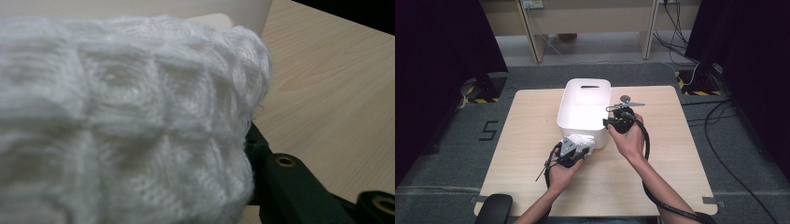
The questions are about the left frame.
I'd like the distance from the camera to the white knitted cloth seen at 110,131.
Approximately 1.9 in

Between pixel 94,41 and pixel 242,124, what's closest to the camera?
Pixel 94,41

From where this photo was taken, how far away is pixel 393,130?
Approximately 8.6 in

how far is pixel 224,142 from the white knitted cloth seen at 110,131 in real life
Approximately 1.3 in

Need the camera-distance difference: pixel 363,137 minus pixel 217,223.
Approximately 5.8 in

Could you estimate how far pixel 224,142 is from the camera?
Approximately 2.6 in

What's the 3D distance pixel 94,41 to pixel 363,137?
Approximately 9.4 in

